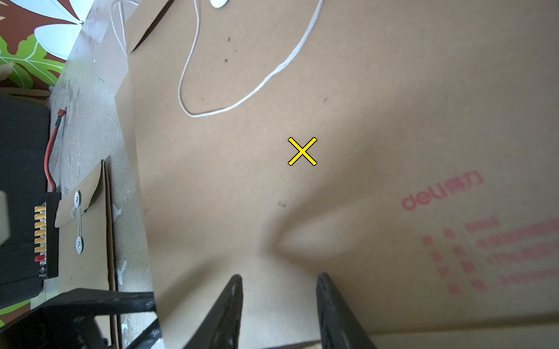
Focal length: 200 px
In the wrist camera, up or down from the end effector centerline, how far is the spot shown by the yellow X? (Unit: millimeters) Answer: Up 52 mm.
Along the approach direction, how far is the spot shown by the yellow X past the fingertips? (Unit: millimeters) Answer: 34 mm.
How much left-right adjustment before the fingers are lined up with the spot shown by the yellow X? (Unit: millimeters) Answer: Right 12 mm.
